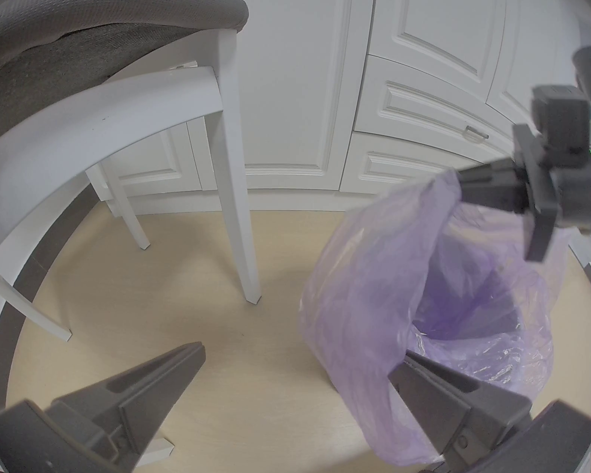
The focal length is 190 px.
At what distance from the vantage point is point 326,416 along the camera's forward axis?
23.8cm

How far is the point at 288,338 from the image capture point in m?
0.34

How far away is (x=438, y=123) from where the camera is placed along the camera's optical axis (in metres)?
0.41

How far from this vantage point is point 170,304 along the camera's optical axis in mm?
357

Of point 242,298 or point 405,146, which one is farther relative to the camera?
point 405,146

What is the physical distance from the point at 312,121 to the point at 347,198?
260 mm

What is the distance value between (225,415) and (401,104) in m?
0.73

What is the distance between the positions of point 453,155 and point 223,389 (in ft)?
2.72

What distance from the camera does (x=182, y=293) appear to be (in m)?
0.38

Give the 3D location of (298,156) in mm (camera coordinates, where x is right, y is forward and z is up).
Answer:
(9, 487, 207)

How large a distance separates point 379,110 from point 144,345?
2.396 feet

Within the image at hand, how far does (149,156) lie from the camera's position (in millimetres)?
427

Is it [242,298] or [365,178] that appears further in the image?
[365,178]

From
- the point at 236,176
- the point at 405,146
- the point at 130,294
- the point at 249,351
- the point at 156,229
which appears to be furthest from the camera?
the point at 156,229

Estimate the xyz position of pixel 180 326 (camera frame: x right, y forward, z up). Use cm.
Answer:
(-23.1, 32.6, -17.8)

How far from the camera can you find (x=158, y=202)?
0.54 meters

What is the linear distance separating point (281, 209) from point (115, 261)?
0.53 metres

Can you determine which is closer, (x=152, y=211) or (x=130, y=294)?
(x=130, y=294)

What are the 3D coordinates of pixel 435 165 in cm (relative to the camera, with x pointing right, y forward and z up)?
(43.3, 51.1, 22.7)

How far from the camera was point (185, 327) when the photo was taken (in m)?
0.33

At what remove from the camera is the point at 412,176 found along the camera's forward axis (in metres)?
0.54

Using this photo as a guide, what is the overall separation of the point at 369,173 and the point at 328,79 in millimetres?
275

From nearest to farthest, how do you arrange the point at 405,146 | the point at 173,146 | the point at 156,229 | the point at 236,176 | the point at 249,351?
the point at 236,176 < the point at 249,351 < the point at 173,146 < the point at 405,146 < the point at 156,229
